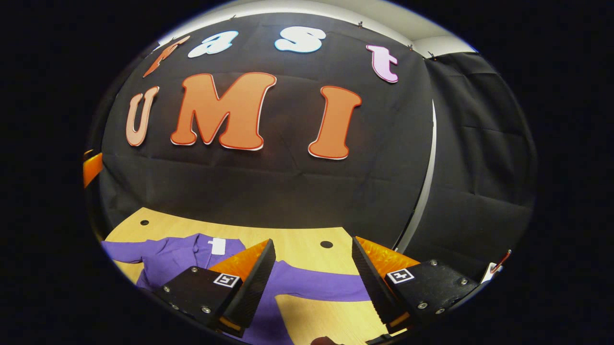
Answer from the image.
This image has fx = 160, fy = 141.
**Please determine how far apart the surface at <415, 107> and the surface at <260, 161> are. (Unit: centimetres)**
76.7

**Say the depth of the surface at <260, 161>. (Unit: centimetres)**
51.0

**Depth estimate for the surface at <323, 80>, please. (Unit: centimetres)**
44.0

